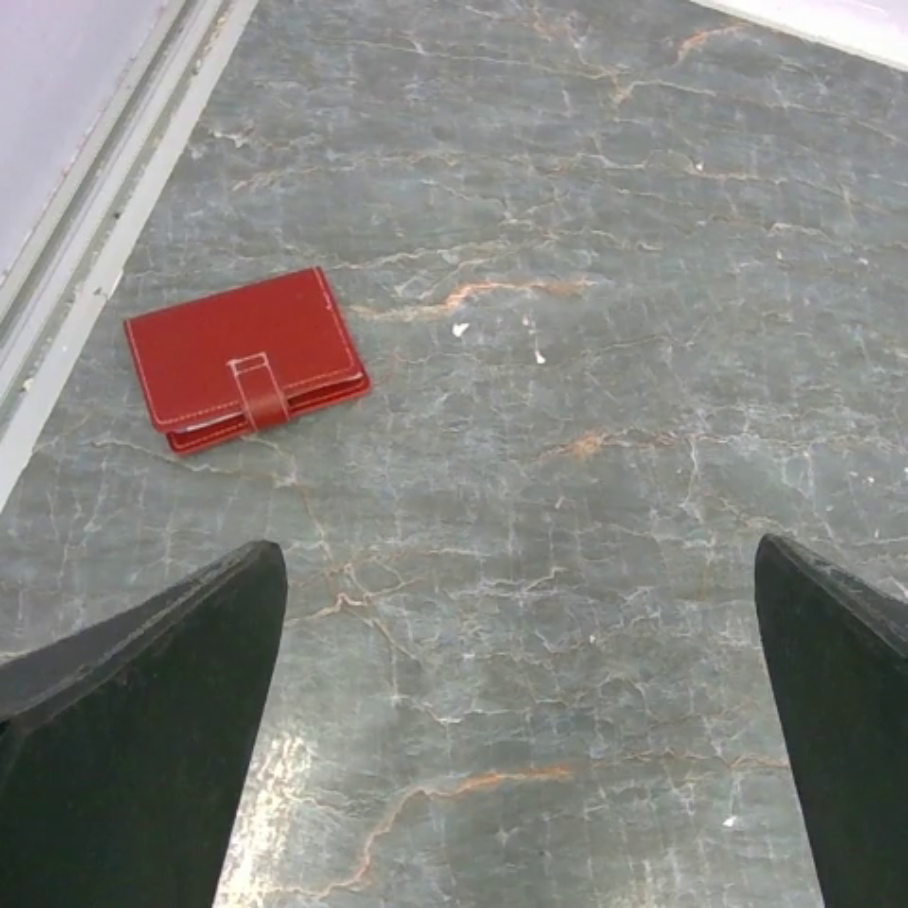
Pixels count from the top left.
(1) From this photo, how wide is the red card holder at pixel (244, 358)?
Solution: 10.2 centimetres.
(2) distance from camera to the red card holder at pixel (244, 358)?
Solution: 40.8 centimetres.
